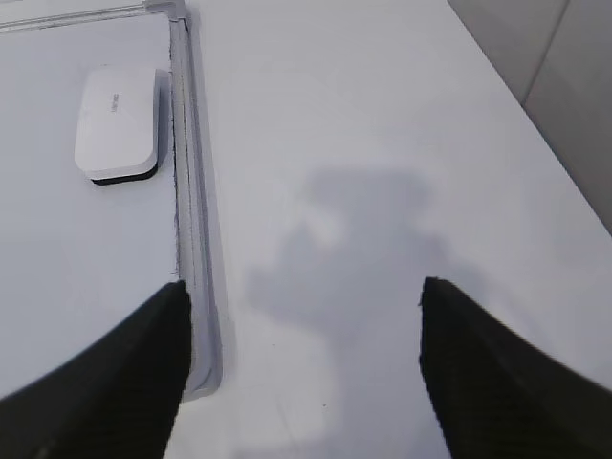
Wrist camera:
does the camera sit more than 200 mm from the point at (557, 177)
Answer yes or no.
Yes.
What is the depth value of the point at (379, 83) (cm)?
Depth: 47.5 cm.
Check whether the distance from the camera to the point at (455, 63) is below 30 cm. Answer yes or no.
No.
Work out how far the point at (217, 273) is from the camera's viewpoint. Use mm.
About 348 mm from the camera.
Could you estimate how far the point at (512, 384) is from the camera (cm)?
Around 7.4 cm.
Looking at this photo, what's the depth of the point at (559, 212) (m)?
I'd estimate 0.374 m.
